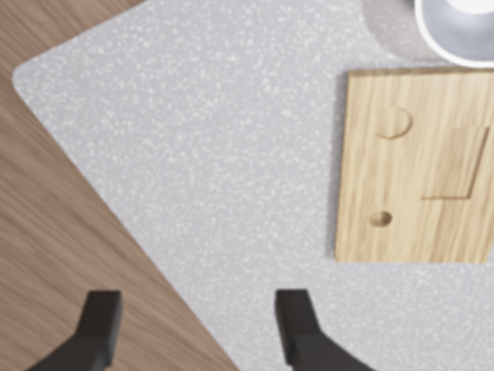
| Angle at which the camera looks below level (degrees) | 51 |
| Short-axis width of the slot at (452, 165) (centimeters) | 3 |
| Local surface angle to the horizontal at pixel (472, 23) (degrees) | 38 |
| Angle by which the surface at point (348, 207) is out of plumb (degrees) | 89 |
